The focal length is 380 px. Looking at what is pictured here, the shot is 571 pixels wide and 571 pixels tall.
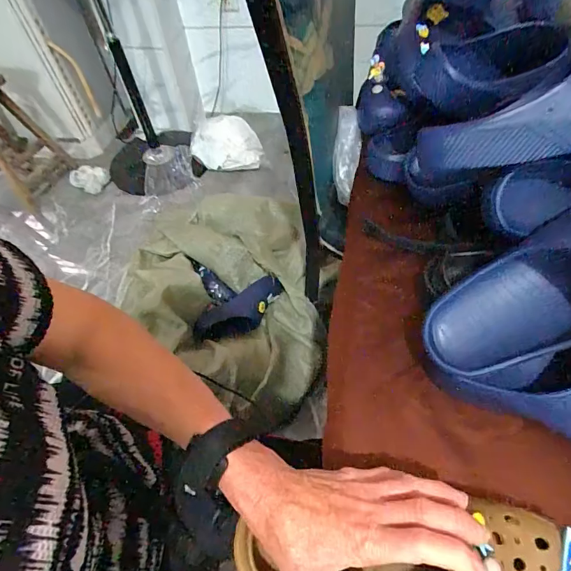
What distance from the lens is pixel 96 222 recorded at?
1514mm

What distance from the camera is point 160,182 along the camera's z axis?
1567 mm

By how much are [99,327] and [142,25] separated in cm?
157.8

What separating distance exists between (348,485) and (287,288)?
29.71 inches

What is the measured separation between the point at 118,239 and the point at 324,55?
3.727ft

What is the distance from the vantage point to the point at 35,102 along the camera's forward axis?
1588 millimetres

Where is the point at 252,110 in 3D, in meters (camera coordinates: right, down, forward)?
(-0.165, -0.864, 1.900)

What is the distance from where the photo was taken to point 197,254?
114.6cm

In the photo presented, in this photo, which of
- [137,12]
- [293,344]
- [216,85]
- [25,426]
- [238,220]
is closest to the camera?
[25,426]

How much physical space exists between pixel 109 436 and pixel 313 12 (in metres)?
0.52

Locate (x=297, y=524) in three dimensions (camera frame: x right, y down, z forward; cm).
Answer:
(0.8, 16.7, 26.9)

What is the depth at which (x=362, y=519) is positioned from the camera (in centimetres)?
26.9

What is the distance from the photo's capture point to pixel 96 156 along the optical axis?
5.616ft

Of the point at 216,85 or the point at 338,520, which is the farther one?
the point at 216,85

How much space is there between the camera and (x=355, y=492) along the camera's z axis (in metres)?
0.29

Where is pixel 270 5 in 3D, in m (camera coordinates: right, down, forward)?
(-0.017, -0.320, 0.439)

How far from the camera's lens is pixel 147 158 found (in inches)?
62.83

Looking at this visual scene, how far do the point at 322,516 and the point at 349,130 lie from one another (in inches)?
24.95

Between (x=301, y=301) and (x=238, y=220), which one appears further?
(x=238, y=220)

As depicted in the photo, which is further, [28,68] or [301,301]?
[28,68]

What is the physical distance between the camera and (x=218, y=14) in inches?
63.09

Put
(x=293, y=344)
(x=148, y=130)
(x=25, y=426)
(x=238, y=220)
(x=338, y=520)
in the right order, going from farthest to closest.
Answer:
(x=148, y=130) → (x=238, y=220) → (x=293, y=344) → (x=338, y=520) → (x=25, y=426)

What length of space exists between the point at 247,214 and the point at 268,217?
66mm
